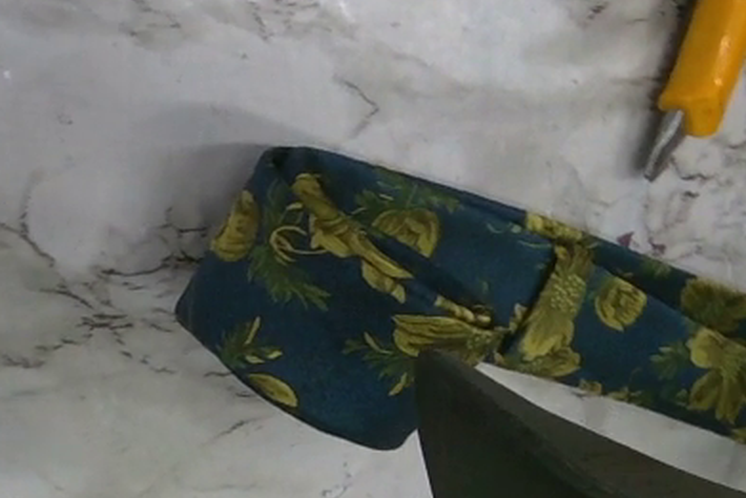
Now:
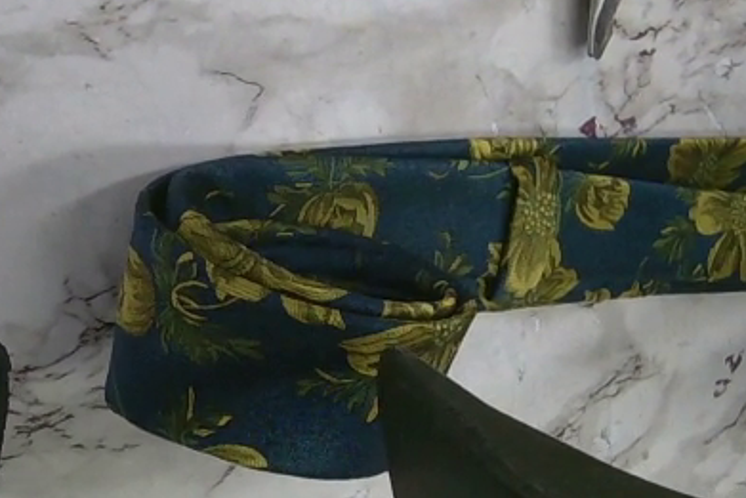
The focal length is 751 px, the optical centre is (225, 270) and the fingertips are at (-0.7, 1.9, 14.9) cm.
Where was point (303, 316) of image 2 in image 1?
[374, 282]
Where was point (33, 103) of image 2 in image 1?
[198, 55]
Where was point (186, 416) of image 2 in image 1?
[244, 341]
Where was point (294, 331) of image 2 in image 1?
[362, 293]
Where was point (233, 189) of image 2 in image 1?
[331, 179]
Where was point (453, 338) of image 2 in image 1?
[479, 348]
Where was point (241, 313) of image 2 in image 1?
[325, 265]
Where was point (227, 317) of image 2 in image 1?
[312, 265]
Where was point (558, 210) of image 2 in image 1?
[582, 295]
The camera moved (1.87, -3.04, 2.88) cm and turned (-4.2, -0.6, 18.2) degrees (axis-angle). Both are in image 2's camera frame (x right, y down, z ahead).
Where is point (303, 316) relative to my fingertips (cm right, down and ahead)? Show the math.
Same point in image 1: (374, 282)
Lens distortion: small
Corrected for the turn = (374, 282) rotated by (4.2, 0.6, -18.2) degrees = (370, 179)
Shift in y = 179 − 316 = -137 px
Pixels from centre = 179 − 270 = -91 px
Depth = (focal length × move down − pixels from centre × move ahead) / shift = (751 × (-3.04) − (-91) × 2.88) / (-137) = (-2283.04 − (-262.08)) / (-137) = -2020.96 / (-137) = 14.8 cm
Right of the camera = (x − centre x) × depth / focal length = (303 − 225) × 14.8 / 751 = 1.5 cm
Down from the camera = (y − centre y) × depth / focal length = (316 − 270) × 14.8 / 751 = 0.9 cm
From the fingertips = (right, down, depth) − fingertips = (1.5, 0.9, 14.8) − (-0.7, 1.9, 14.9) = (2.2, -1.0, -0.1) cm
Would closing now pinch that exact spot? maybe
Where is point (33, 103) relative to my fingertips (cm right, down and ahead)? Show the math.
Same point in image 1: (198, 55)
Lens distortion: small
Corrected for the turn = (198, 55) rotated by (4.2, 0.6, -18.2) degrees = (129, 14)
Shift in x = 129 − 33 = 96 px
Pixels from centre = 129 − 225 = -96 px
Depth = (focal length × move right − pixels from centre × move ahead) / shift = (751 × 1.87 − (-96) × 2.88) / 96 = (1404.37 − (-276.48)) / 96 = 1680.85 / 96 = 17.5 cm
Right of the camera = (x − centre x) × depth / focal length = (33 − 225) × 17.5 / 751 = -4.5 cm
Down from the camera = (y − centre y) × depth / focal length = (103 − 270) × 17.5 / 751 = -3.9 cm
From the fingertips = (right, down, depth) − fingertips = (-4.5, -3.9, 17.5) − (-0.7, 1.9, 14.9) = (-3.8, -5.8, 2.6) cm
Would closing now pinch that exact spot? no
